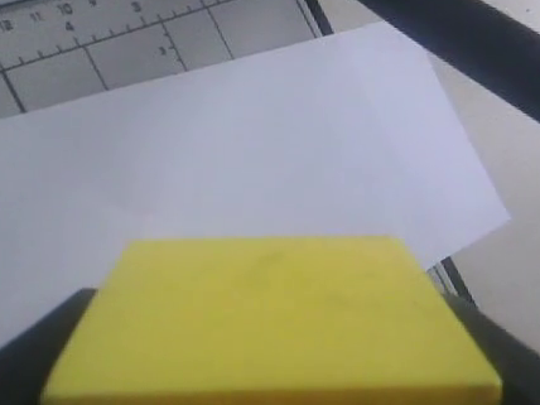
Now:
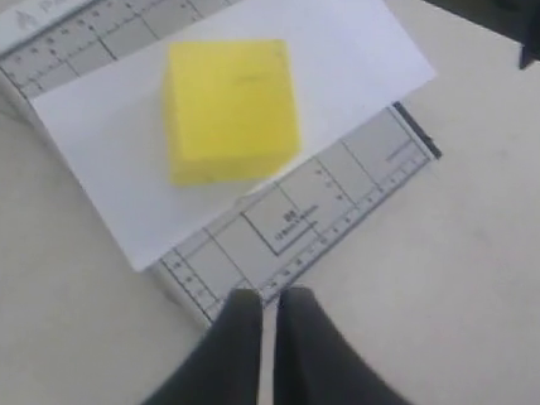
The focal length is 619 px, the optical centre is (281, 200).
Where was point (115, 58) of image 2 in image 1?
[23, 109]
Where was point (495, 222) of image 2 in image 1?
out of view
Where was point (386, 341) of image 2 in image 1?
out of view
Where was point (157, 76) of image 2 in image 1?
[92, 153]
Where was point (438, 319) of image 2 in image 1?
out of view
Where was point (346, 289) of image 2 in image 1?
out of view
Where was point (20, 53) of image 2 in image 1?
out of view
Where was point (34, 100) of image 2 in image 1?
out of view
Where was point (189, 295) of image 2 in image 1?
out of view
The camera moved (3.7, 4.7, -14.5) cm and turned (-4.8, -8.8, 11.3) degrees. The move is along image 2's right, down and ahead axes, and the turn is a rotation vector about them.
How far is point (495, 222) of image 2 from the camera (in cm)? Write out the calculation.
Same point in image 1: out of view, so can't triangulate
Depth ≈ 42.5 cm
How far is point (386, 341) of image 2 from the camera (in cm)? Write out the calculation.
Same point in image 1: out of view, so can't triangulate
Depth ≈ 38.7 cm
